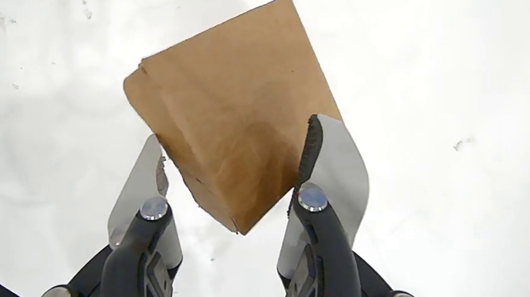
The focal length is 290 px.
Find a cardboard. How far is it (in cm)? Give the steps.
Pixel: (229, 102)
Edges: (202, 32), (279, 198)
Size in pixels = √((279 − 202)² + (198 − 32)²) = 183 px
True size ≈ 7.5 cm
Distance from the camera = focal length × true size ÷ size in pixels = 290 × 7.5 ÷ 183 = 11.9 cm
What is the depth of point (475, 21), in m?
0.23
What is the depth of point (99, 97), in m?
0.22
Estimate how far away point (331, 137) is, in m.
0.09
